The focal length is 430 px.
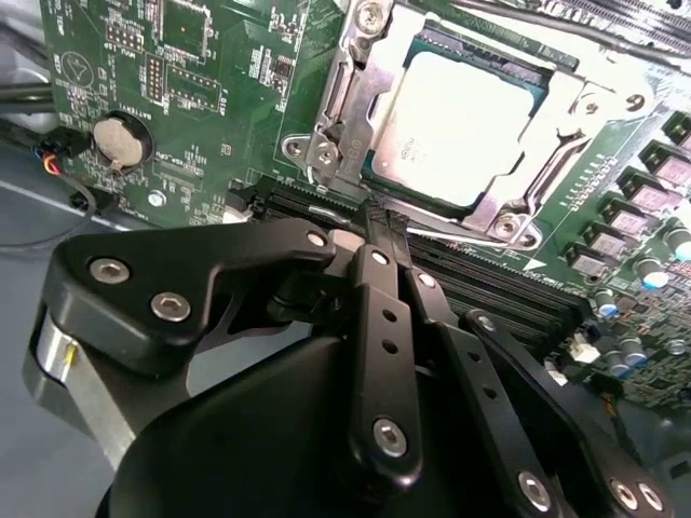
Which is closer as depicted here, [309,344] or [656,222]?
[309,344]

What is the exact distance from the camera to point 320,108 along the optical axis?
14.1 cm

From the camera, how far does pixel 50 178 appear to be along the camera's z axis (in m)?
0.197

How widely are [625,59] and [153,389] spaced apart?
0.143 m

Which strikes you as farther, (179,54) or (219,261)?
(179,54)

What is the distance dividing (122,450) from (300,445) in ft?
0.085

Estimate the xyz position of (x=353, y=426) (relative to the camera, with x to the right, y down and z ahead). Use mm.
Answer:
(1, 25, 62)

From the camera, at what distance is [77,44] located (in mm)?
150

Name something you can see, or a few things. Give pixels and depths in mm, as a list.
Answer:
- coin battery (117, 141): 164 mm
- thin silver lever rod (459, 236): 165 mm
- silver cpu cover (518, 183): 142 mm

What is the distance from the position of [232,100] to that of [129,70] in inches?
1.55

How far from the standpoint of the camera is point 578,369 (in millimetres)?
174

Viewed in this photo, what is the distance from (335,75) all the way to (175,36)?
0.056 m

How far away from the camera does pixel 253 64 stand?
14.2 cm

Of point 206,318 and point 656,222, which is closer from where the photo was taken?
point 206,318

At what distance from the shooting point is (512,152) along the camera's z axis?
0.136 metres

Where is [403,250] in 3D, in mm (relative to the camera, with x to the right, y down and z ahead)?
(19, -2, 134)

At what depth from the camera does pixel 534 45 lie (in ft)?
0.395

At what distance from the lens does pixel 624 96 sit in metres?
0.125
